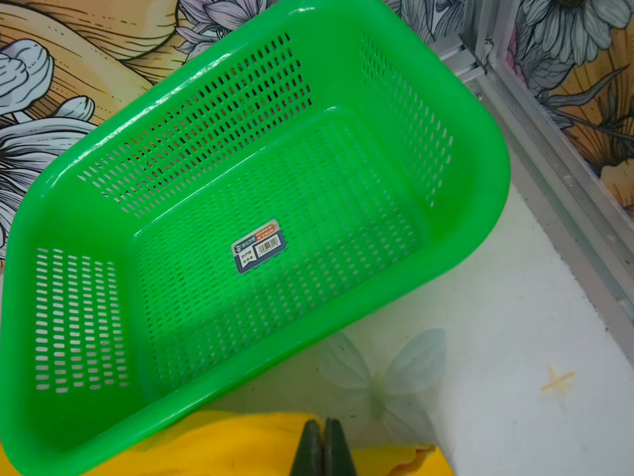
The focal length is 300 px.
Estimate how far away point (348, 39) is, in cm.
25.8
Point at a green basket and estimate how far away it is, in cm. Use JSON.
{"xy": [317, 127], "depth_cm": 32.5}
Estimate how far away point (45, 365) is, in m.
0.24
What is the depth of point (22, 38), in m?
0.25
